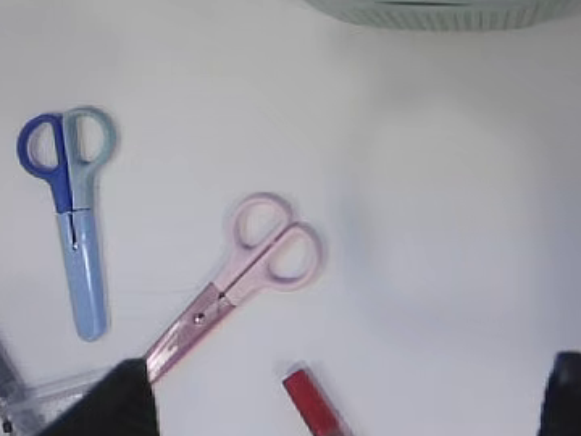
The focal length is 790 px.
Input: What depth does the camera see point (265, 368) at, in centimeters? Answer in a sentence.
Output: The depth of point (265, 368) is 40.6 cm.
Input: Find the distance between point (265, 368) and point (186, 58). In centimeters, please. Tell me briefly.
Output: Straight-line distance, point (265, 368) to point (186, 58): 16.8 cm.
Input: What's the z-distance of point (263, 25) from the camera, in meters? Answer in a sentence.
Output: In this image, the depth of point (263, 25) is roughly 0.415 m.
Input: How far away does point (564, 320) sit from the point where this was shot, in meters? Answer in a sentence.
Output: Point (564, 320) is at a depth of 0.369 m.
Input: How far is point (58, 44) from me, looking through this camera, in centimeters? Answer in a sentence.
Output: Point (58, 44) sits 44.5 cm from the camera.
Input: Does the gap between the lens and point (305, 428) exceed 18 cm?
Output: Yes
